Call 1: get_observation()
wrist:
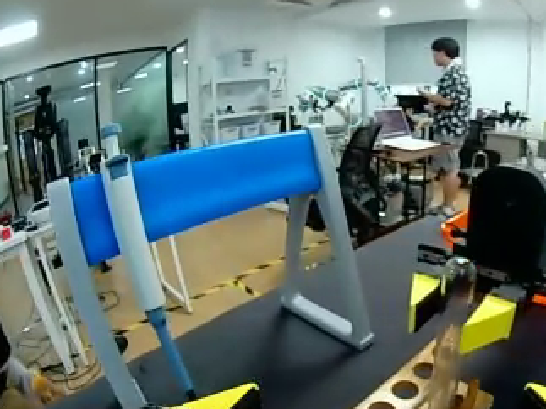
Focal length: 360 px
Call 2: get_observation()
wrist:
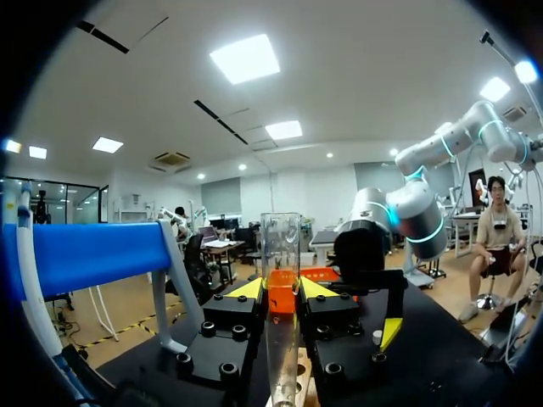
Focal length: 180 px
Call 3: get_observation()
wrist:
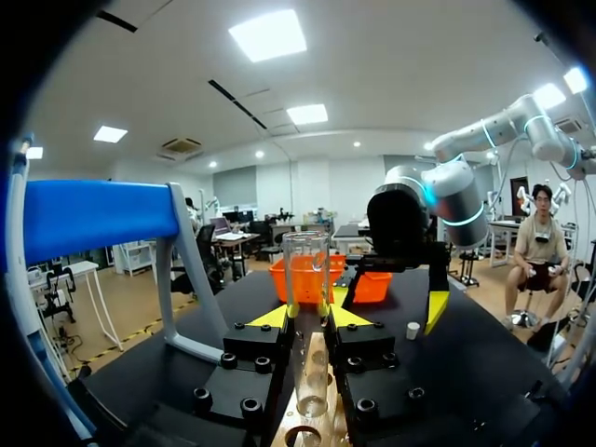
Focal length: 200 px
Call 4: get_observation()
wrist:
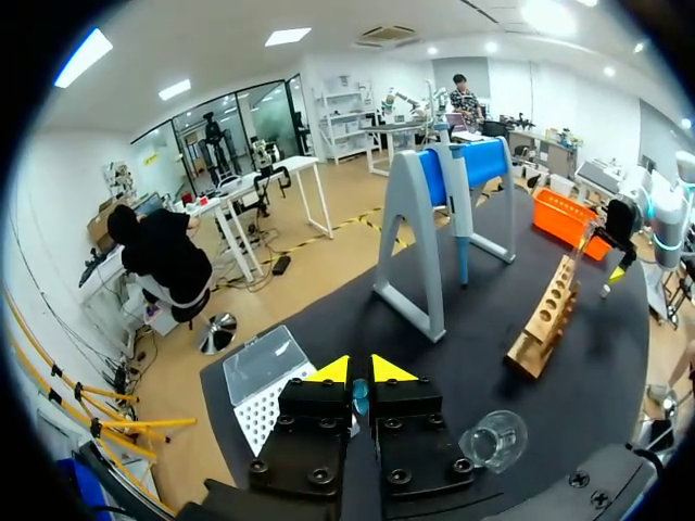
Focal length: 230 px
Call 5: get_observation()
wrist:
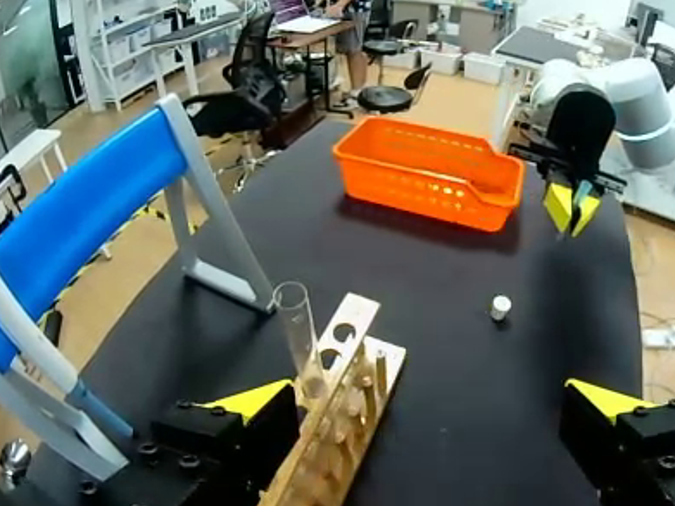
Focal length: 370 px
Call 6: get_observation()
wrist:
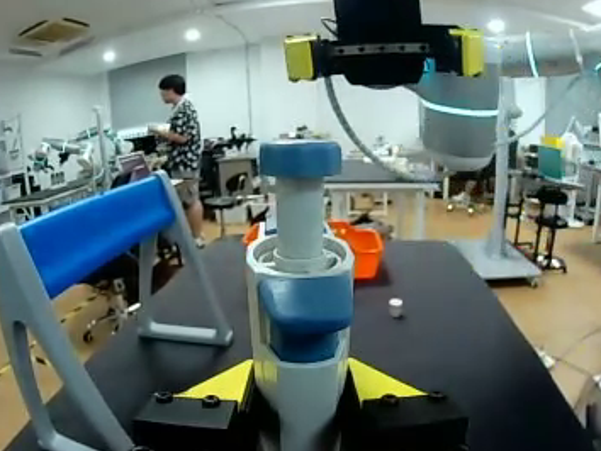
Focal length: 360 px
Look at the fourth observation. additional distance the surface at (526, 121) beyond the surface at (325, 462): 9 ft
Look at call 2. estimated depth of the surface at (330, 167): 17 ft
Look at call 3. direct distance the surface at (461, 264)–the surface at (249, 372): 13 ft
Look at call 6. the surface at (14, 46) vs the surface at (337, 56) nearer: the surface at (337, 56)
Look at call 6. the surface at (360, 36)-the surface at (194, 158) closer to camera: the surface at (360, 36)
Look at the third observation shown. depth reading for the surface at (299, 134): 12 ft
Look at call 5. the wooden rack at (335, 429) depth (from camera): 1 ft
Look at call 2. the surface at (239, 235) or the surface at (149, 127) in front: the surface at (149, 127)
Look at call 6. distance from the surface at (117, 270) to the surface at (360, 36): 6 ft
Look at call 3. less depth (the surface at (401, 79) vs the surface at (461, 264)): the surface at (401, 79)
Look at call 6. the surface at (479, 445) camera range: 1 ft
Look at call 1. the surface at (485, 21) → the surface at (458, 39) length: 2 ft
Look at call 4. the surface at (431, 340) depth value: 1 ft
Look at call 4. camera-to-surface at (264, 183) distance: 5 ft
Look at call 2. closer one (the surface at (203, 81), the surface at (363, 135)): the surface at (203, 81)
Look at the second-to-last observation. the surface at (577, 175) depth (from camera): 1 ft
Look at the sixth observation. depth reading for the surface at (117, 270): 5 ft
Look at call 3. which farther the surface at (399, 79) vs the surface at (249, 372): the surface at (399, 79)
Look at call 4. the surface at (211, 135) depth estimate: 6 ft
